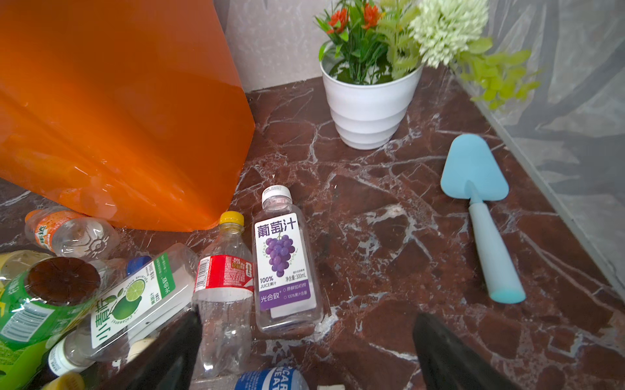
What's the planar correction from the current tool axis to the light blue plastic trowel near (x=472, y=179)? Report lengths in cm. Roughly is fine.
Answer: It's 22 cm to the right and 2 cm down.
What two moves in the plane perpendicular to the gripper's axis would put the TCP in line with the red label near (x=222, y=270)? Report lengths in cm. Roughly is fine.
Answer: The alignment correction needed for the red label near (x=222, y=270) in the gripper's frame is 8 cm to the left and 8 cm down.
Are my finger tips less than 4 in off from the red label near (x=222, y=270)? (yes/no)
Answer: No
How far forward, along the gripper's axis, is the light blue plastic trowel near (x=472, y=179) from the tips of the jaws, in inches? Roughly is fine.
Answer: Roughly 8 in ahead of the tips.
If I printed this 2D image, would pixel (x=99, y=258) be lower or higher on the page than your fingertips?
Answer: Pixel (x=99, y=258) is higher in the 2D image.
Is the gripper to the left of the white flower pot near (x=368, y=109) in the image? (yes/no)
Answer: Yes
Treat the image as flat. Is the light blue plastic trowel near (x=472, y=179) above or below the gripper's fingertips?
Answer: The light blue plastic trowel near (x=472, y=179) appears above the gripper's fingertips in the image.
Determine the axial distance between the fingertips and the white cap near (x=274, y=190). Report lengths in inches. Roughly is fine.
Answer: About 8 in along the axis.
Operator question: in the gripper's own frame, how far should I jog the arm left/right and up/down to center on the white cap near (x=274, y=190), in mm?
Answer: Aligning the claw with the white cap near (x=274, y=190) in the gripper's own frame takes 36 mm to the left and 36 mm down.
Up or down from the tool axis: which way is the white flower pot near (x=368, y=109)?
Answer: In the tool frame, the vertical direction toward the white flower pot near (x=368, y=109) is up.
